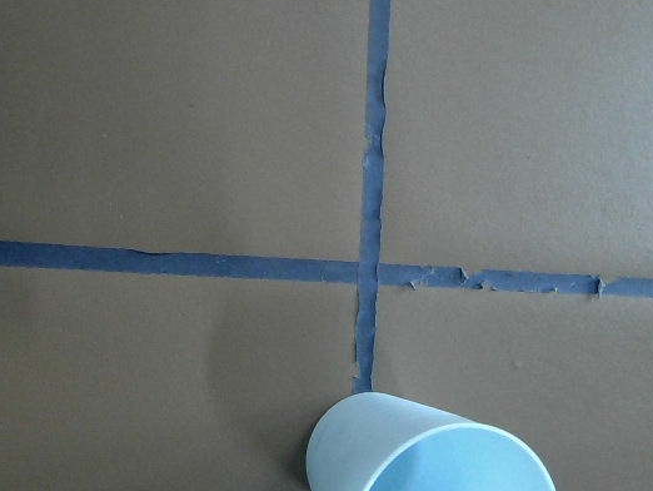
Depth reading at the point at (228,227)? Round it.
25 cm
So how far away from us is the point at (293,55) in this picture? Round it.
26 cm
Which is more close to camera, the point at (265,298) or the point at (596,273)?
The point at (265,298)
